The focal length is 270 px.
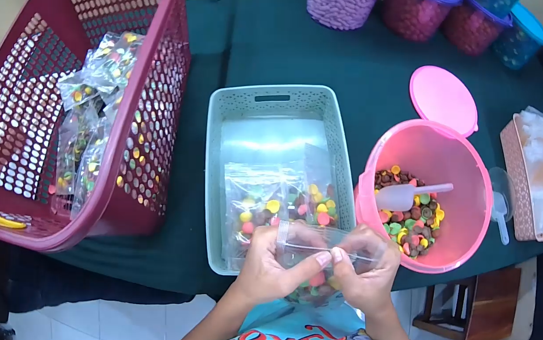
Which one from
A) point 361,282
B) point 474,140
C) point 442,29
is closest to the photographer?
point 361,282

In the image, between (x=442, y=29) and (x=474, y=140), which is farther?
(x=442, y=29)

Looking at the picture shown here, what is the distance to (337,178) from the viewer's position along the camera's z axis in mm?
472

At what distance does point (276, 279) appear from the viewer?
0.223 metres

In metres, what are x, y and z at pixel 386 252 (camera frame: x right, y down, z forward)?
(0.103, 0.074, 0.219)

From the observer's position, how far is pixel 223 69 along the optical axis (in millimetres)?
592

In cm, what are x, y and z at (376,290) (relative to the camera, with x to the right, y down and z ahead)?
(9.6, 11.1, 21.8)

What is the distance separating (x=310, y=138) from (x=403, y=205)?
0.703 ft

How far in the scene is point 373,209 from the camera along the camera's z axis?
1.012ft

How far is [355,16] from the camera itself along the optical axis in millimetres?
573

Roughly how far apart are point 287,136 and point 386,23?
439mm

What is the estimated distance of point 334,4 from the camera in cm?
54.4

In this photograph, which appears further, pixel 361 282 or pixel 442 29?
pixel 442 29

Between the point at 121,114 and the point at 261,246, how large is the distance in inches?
7.27

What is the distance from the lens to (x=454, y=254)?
360 millimetres

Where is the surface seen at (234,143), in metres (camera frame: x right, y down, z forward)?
(-0.071, -0.051, 0.515)

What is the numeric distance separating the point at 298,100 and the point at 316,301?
0.359m

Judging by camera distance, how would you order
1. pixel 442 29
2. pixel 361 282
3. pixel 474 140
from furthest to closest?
pixel 442 29 → pixel 474 140 → pixel 361 282

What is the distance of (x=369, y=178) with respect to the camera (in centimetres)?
31.8

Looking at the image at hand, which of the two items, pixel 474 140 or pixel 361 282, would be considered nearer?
pixel 361 282

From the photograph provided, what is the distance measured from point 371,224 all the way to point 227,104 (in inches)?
13.39

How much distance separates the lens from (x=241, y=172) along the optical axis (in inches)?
16.93

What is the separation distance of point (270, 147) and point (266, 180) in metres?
0.092
